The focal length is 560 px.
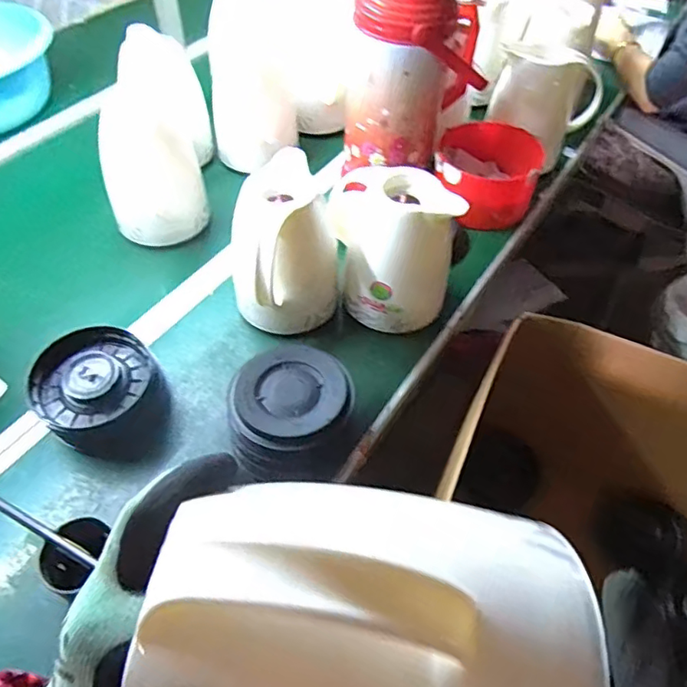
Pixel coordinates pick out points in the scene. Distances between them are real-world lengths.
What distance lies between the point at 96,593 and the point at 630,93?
1346 millimetres

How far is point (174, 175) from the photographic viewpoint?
77.9 cm

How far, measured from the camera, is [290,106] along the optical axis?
96.2 centimetres

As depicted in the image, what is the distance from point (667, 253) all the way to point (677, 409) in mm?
983

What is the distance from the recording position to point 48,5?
117.1 cm

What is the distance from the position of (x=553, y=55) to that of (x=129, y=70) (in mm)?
687

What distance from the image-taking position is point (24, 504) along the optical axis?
1.916 ft

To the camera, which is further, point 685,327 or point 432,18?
point 685,327

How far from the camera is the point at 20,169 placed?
0.843m

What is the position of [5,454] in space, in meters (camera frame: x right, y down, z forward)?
(-0.365, 0.120, 0.608)

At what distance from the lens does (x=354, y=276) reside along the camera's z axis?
734 millimetres

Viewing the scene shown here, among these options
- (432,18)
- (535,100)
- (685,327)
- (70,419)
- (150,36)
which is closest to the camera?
(70,419)

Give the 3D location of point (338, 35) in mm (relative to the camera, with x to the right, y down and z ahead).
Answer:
(-10, -612, 1117)

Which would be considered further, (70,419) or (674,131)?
(674,131)

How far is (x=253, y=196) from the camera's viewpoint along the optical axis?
0.664 meters

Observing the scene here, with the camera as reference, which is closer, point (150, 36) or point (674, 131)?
point (150, 36)

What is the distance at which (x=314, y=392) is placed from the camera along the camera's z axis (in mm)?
612

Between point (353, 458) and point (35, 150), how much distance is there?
2.240 ft

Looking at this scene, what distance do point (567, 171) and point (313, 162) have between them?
47.7 centimetres

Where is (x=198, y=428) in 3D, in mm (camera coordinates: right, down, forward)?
(-171, 101, 662)

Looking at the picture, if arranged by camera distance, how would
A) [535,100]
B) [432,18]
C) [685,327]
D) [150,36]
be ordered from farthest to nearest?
1. [685,327]
2. [535,100]
3. [150,36]
4. [432,18]

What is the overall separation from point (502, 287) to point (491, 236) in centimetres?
36.8

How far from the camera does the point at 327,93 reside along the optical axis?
1039mm
